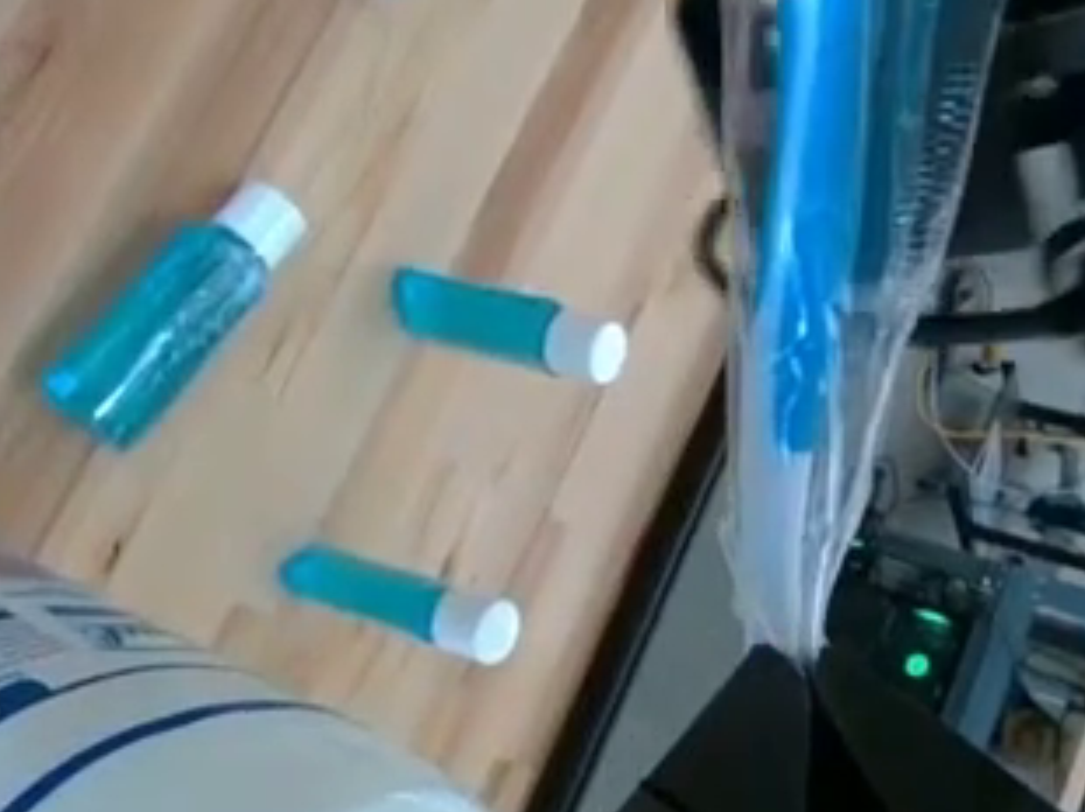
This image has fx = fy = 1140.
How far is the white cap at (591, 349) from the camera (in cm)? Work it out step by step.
True size: about 2.9 cm
Edge pixels: (544, 337), (625, 359)
Apparent size = sqrt((625 - 544)^2 + (359 - 337)^2) = 84 px
Depth = focal length * true size / apparent size = 1140 * 2.9 / 84 = 39.4 cm
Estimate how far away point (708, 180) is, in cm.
59.3
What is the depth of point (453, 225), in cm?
44.1
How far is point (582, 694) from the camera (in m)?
0.624
